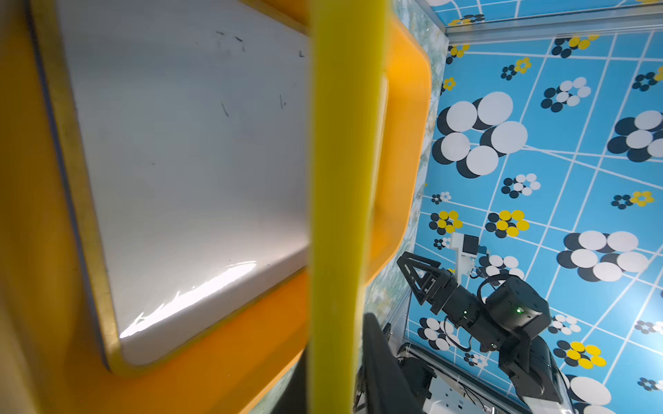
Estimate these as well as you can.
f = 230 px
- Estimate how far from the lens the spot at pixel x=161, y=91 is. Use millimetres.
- Maybe 124 mm.
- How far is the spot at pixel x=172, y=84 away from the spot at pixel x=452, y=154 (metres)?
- It comes to 0.705 m.
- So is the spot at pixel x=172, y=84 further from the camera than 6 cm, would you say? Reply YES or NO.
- YES
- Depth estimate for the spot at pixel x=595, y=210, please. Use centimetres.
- 54.5 cm, roughly.
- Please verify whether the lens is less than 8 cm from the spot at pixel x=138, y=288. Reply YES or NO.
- NO
